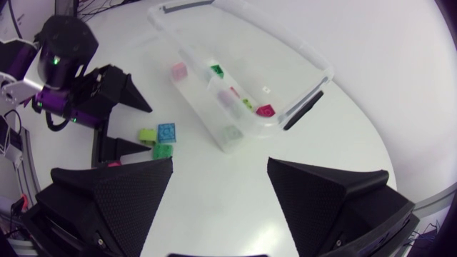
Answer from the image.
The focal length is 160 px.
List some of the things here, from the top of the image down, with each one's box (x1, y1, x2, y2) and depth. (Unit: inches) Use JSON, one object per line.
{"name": "clear plastic container", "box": [148, 0, 333, 152], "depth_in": 13.9}
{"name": "pink toy brick", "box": [171, 62, 188, 81], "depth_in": 14.9}
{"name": "lime green toy brick", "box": [211, 64, 224, 79], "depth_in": 14.6}
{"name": "pink toy brick", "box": [256, 104, 276, 117], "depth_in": 13.0}
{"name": "blue toy brick", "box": [158, 124, 176, 143], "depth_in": 11.0}
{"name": "lime green toy brick", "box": [139, 129, 157, 146], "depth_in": 10.2}
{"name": "lime green toy brick", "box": [153, 143, 173, 160], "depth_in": 10.3}

